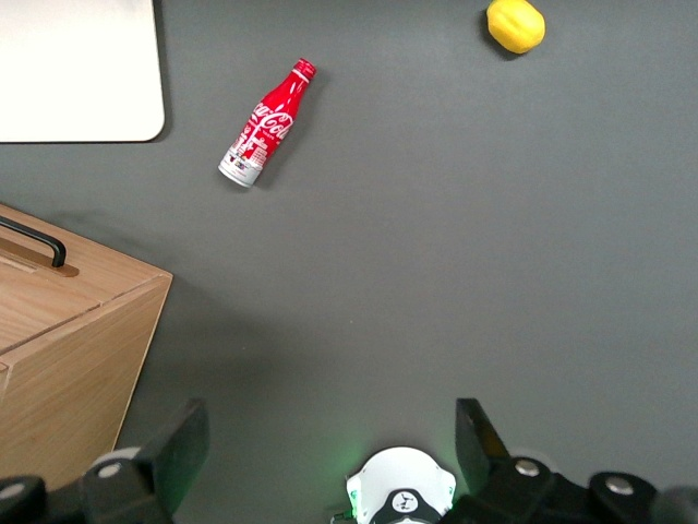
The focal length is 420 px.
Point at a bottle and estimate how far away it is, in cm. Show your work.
Location: (269, 122)
Edges: (233, 179), (308, 61)
Size in the image = √((308 − 233)² + (179 − 61)²) = 140 px
Physical size ≈ 18.8 cm
Depth = focal length × physical size / size in the image = 420 × 18.8 / 140 = 56.4 cm
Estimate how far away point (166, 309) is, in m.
0.66
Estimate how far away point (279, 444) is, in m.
0.72
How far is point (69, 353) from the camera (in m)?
0.42
